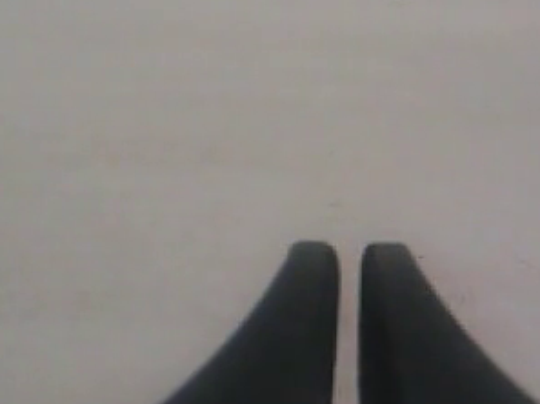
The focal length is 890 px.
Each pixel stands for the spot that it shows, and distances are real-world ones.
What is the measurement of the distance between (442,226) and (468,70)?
12.9 centimetres

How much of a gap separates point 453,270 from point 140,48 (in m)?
0.234

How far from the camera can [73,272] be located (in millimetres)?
379

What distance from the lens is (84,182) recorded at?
1.382 ft

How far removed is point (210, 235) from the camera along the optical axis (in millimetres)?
391

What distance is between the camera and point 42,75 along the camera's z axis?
19.31 inches

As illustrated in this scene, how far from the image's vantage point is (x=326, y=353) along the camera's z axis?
0.285 feet

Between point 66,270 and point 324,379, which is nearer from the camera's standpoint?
point 324,379

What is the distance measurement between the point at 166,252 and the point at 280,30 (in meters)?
0.187

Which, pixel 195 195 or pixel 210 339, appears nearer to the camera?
pixel 210 339

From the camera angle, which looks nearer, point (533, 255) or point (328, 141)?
point (533, 255)

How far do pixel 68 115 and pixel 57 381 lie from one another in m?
0.165

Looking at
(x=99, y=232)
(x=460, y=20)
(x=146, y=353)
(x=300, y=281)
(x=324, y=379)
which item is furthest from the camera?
(x=460, y=20)

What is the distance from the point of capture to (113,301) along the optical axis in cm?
36.6

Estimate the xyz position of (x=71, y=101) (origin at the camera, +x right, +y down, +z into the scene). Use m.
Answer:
(-0.101, -0.053, 0.472)

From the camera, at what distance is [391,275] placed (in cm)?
10.8

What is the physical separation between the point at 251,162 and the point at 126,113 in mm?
77

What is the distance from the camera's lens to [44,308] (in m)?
0.365

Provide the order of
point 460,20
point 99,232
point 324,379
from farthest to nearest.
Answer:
point 460,20 → point 99,232 → point 324,379

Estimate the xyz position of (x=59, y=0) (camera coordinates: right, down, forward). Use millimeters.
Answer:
(-128, -123, 553)

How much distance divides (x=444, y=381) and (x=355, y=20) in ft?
1.517

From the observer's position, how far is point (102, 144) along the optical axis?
17.44 inches

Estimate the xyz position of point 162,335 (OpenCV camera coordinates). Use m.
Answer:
(-0.040, 0.049, 0.352)
